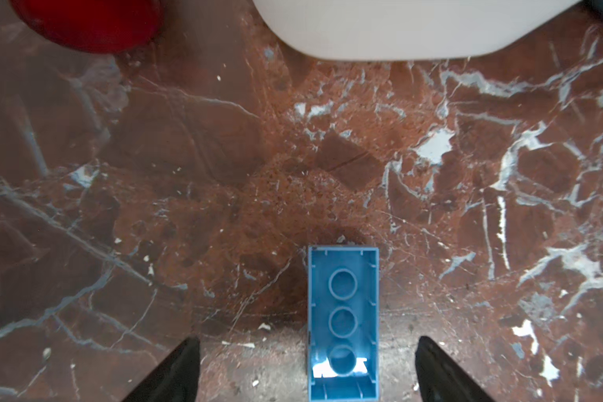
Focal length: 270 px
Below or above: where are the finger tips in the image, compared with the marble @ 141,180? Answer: Below
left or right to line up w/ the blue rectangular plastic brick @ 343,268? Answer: Right
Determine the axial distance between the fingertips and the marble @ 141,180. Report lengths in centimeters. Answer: 5.8 cm
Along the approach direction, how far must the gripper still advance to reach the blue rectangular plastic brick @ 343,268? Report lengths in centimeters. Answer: 3.3 cm
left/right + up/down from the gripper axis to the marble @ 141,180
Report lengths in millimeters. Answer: Left: 78 mm / up: 40 mm
